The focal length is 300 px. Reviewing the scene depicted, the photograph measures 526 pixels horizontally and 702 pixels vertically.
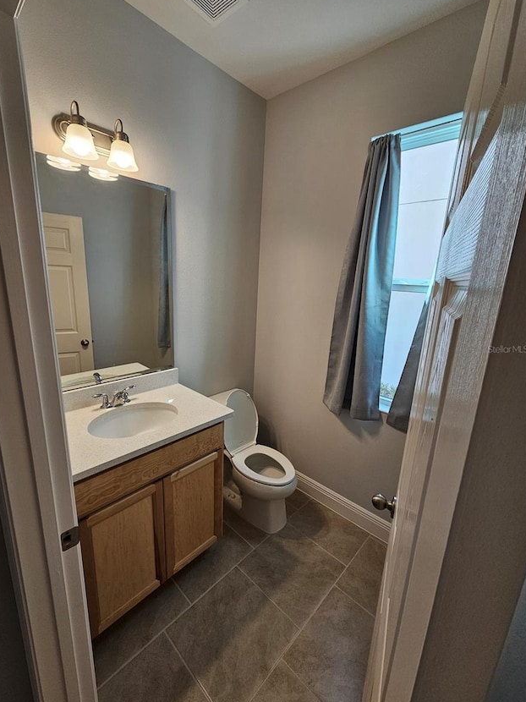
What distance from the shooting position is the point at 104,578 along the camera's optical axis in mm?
1137

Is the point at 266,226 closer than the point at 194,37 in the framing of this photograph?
No

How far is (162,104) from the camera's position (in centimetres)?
146

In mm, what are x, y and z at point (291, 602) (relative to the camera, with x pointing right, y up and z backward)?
(136, -1218, -1442)

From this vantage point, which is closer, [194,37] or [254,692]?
[254,692]

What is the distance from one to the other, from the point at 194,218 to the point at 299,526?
201 centimetres

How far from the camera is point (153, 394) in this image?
1.65 meters

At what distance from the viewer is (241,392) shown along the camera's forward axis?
6.94 feet

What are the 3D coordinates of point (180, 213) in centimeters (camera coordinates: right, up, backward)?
(-47, 77, -165)

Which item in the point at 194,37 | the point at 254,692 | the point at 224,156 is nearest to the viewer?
the point at 254,692

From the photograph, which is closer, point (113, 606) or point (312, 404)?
point (113, 606)

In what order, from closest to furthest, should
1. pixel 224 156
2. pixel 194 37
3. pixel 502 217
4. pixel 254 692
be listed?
1. pixel 502 217
2. pixel 254 692
3. pixel 194 37
4. pixel 224 156

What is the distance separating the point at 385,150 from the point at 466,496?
170 centimetres

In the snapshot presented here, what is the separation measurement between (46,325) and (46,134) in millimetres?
1148

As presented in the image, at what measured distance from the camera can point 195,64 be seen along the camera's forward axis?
1.54m

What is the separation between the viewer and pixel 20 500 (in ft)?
1.77

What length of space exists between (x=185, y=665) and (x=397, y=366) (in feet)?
5.55

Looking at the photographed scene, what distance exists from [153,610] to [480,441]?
174 cm

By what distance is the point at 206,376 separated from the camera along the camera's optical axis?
200cm

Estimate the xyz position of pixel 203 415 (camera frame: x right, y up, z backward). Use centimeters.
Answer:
(-29, -31, -143)

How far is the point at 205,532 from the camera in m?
1.53

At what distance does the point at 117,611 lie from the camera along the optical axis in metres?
1.21

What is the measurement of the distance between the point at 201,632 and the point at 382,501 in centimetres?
110
